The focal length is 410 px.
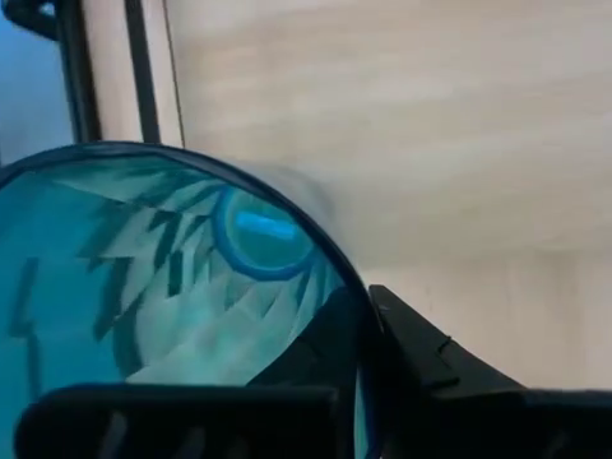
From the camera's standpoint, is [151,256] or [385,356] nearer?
[385,356]

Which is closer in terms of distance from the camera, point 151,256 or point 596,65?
point 151,256

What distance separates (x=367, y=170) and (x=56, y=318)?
164 millimetres

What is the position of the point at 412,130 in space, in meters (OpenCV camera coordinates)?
(0.059, -0.054, 0.226)

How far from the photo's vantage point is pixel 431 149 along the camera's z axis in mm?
224

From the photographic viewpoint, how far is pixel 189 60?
0.831 ft

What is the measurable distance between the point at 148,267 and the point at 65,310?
0.093 ft

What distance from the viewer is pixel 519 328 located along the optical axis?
229mm

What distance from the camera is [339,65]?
230 mm

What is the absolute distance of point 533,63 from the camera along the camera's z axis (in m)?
0.21

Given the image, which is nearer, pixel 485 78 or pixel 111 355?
pixel 111 355

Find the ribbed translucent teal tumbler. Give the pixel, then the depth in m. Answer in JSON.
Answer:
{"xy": [139, 306], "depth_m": 0.144}

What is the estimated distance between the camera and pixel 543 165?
21.0 centimetres

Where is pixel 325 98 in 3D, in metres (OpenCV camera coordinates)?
(0.011, -0.074, 0.233)

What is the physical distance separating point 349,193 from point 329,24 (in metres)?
0.09

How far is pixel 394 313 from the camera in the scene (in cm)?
8.4

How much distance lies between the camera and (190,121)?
25.6 cm
